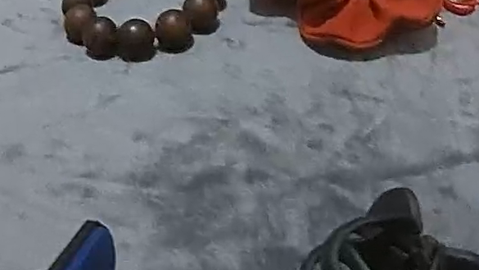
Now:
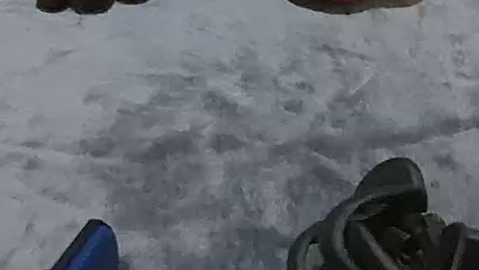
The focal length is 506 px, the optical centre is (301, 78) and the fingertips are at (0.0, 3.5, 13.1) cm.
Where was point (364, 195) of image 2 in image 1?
[360, 220]
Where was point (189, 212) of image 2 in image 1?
[223, 233]
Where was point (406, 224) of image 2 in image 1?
[404, 245]
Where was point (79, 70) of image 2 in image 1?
[126, 112]
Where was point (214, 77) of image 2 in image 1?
[247, 120]
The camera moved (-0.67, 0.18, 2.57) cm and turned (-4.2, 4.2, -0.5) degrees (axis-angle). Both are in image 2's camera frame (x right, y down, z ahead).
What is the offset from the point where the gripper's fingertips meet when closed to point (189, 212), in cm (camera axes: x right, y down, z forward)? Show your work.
In image 1: (223, 233)
Lens distortion: too large to triangulate
Depth by eye ≈ 14.1 cm
Right of the camera ≈ -3.3 cm
Down from the camera ≈ 3.9 cm
Offset = (right, down, depth) - fingertips = (-3.3, 3.9, 14.1) - (0.0, 3.5, 13.1) = (-3.3, 0.4, 1.0) cm
Between the fingers? maybe
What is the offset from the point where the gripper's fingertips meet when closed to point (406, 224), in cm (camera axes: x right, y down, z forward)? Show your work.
In image 1: (404, 245)
Lens distortion: large, but it mostly cancels out here
Corrected for the turn = (404, 245) rotated by (4.2, -4.2, 0.5) degrees = (363, 204)
Disparity in x = 363 - 406 = -43 px
Pixels from centre = 363 - 301 = 62 px
Depth = (focal length · move right - pixels from centre · move ahead) / disparity = (506 · (-0.67) - 62 · 2.57) / (-43) = (-339.02 - 159.34) / (-43) = -498.36 / (-43) = 11.6 cm
Right of the camera ≈ 2.5 cm
Down from the camera ≈ 3.5 cm
Offset = (right, down, depth) - fingertips = (2.5, 3.5, 11.6) - (0.0, 3.5, 13.1) = (2.5, 0.0, -1.5) cm
Between the fingers? maybe
